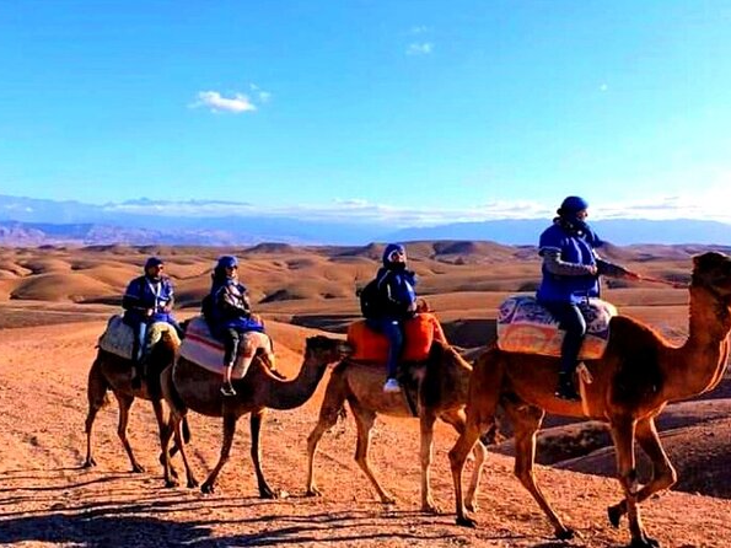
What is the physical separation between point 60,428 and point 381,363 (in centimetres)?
785

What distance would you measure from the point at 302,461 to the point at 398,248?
4525 millimetres

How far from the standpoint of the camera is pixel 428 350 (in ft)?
34.6

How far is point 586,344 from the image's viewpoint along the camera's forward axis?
28.4 feet

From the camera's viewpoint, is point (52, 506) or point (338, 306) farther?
point (338, 306)

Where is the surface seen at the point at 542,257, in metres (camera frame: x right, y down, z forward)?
(1.76, -0.16, 8.83)

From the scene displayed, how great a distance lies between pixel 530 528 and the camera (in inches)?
377

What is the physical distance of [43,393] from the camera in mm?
19971

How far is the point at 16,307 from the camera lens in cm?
5578

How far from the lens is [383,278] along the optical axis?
10701 mm

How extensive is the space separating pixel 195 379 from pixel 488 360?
4.05 metres

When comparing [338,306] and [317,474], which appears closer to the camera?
[317,474]

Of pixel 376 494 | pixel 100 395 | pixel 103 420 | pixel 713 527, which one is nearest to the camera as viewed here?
pixel 713 527

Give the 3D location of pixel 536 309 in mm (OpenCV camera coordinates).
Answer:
(1757, 361, 9145)

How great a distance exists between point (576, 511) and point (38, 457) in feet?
26.6

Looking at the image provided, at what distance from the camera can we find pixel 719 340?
7.91 metres

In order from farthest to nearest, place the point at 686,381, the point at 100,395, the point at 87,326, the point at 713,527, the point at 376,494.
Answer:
the point at 87,326, the point at 100,395, the point at 376,494, the point at 713,527, the point at 686,381

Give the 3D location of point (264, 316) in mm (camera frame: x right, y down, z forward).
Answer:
(-6946, 2925, 61518)

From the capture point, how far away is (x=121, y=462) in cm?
1355

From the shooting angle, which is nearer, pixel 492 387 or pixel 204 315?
pixel 492 387

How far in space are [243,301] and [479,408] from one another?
3595 millimetres

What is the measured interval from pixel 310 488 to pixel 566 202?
502 cm

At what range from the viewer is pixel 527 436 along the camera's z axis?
32.4ft
